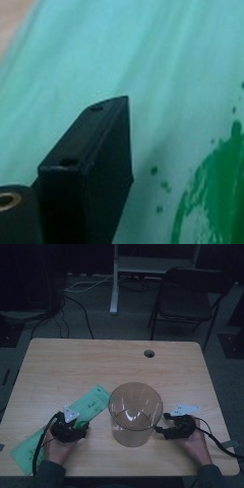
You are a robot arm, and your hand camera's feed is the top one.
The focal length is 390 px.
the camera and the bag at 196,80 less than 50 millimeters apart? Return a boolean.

False

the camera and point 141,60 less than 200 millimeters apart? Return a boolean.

True

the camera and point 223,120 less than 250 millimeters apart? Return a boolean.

True

